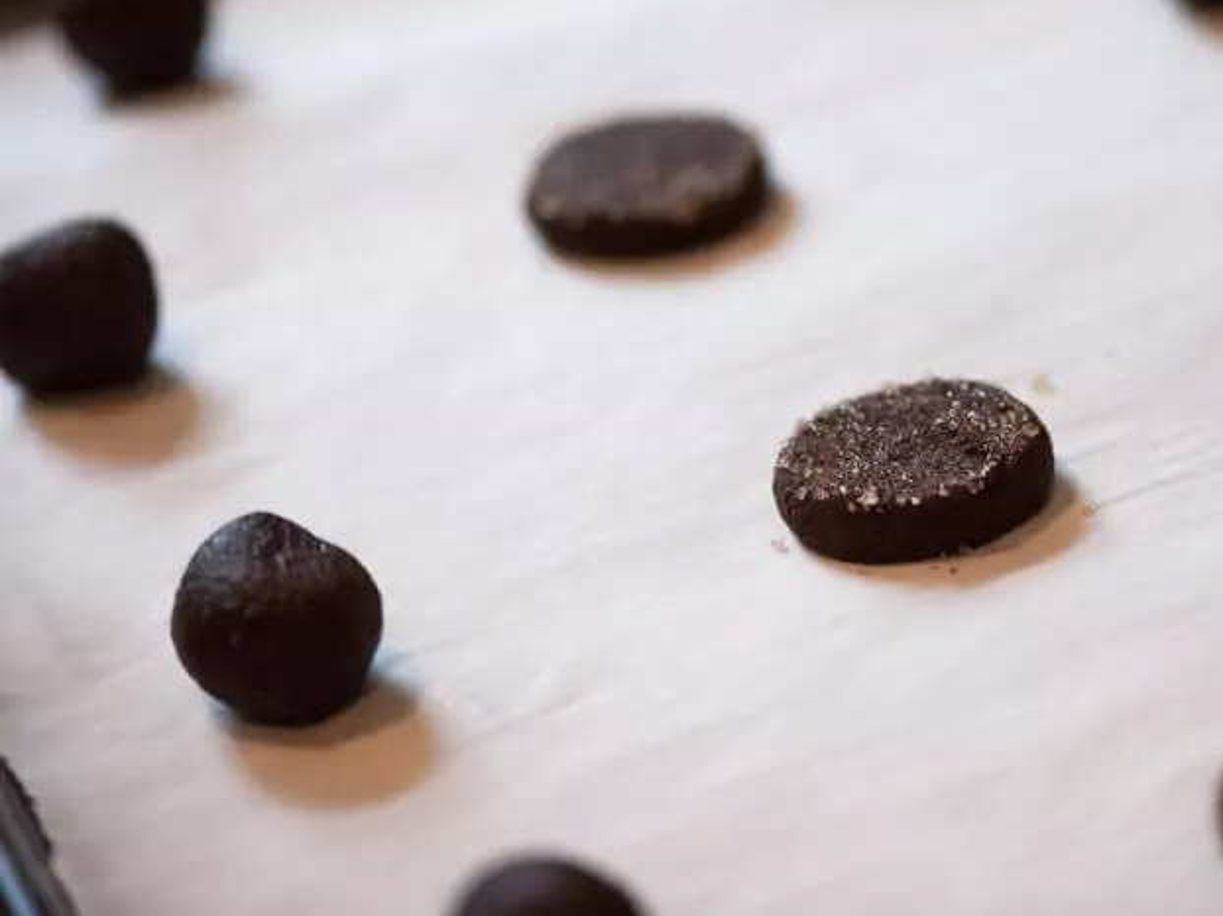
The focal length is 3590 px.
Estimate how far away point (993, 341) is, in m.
0.58
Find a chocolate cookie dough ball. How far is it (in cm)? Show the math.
Position in the image: (276, 622)
Edges: (201, 545), (354, 700)
Apparent size = sqrt((354 - 201)^2 + (700 - 545)^2) = 218 px
Physical size: about 3.1 cm
Distance from the camera = focal length * physical size / apparent size = 3590 * 3.1 / 218 = 51.1 cm
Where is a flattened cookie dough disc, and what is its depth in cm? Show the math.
Position in the image: (915, 472)
Edges: (775, 496), (1052, 449)
Apparent size = sqrt((1052 - 775)^2 + (496 - 449)^2) = 281 px
Physical size: about 4.1 cm
Distance from the camera = focal length * physical size / apparent size = 3590 * 4.1 / 281 = 52.4 cm
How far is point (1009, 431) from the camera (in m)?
0.53
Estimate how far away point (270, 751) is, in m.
0.51
